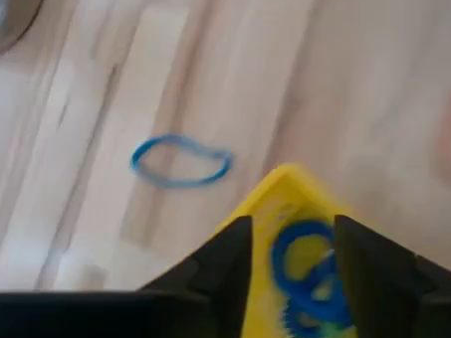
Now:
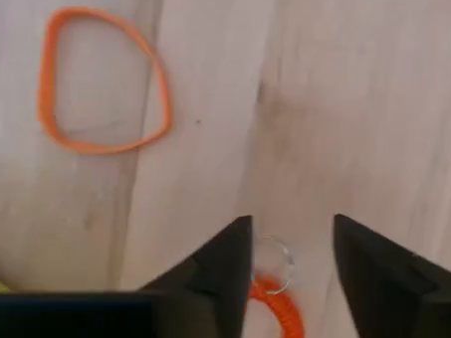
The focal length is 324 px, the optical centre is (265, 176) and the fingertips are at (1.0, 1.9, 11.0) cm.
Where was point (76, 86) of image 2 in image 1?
out of view
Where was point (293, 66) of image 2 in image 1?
out of view
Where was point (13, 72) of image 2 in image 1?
[419, 122]
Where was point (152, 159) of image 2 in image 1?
out of view
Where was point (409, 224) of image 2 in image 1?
out of view
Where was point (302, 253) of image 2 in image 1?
out of view
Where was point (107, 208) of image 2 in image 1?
out of view
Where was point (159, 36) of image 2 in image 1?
out of view
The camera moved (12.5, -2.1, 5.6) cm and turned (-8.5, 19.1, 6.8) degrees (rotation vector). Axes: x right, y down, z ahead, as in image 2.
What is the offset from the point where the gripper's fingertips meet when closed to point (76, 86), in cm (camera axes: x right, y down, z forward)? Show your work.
In image 1: out of view, so can't triangulate
Depth by eye ≈ 13.6 cm
Right of the camera ≈ -8.1 cm
Down from the camera ≈ -3.8 cm
From the fingertips = (right, down, depth) - fingertips = (-8.1, -3.8, 13.6) - (1.0, 1.9, 11.0) = (-9.1, -5.7, 2.6) cm
Would the fingertips close on that exact spot? no
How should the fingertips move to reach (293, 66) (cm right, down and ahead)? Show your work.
In image 1: out of view, so can't triangulate
Depth by eye ≈ 13.6 cm
Right of the camera = (x - centre x) * depth / focal length = (293 - 265) * 13.6 / 324 = 1.2 cm
Down from the camera = (y - centre y) * depth / focal length = (66 - 176) * 13.6 / 324 = -4.6 cm
From the fingertips = (right, down, depth) - fingertips = (1.2, -4.6, 13.6) - (1.0, 1.9, 11.0) = (0.2, -6.5, 2.6) cm
Would the fingertips close on that exact spot? no
